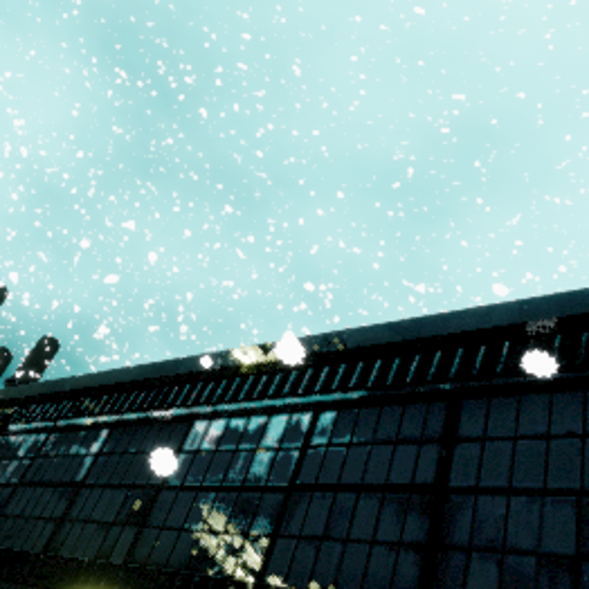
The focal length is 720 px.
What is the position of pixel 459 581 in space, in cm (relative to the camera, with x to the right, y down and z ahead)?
(83, 149, 464)

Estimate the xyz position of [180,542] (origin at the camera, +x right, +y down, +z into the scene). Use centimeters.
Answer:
(-94, 187, 608)

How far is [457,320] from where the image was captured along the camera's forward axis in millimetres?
5572

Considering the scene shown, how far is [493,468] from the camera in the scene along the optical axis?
16.4 ft

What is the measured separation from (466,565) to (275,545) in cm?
140

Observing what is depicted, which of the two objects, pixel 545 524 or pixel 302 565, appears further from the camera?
pixel 302 565

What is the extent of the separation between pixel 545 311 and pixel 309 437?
2015mm

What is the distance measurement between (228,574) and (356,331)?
198 centimetres

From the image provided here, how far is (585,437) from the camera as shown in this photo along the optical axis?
480 cm

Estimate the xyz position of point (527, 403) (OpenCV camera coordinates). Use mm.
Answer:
(1395, 614, 5170)

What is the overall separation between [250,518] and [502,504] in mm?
1887

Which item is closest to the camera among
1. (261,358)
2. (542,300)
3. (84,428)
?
(542,300)

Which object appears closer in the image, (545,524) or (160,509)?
(545,524)

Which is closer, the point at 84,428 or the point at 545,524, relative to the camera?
the point at 545,524

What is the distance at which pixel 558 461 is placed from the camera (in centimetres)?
478

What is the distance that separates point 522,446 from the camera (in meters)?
4.98

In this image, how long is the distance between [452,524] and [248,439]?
2056 mm

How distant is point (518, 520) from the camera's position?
4685mm

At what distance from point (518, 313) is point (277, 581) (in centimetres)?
237

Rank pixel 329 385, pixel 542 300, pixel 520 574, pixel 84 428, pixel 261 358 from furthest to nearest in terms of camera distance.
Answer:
pixel 84 428 → pixel 261 358 → pixel 329 385 → pixel 542 300 → pixel 520 574

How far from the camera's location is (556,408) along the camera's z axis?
5.03m

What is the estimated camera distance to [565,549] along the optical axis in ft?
14.6

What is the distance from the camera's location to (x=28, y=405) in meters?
9.12
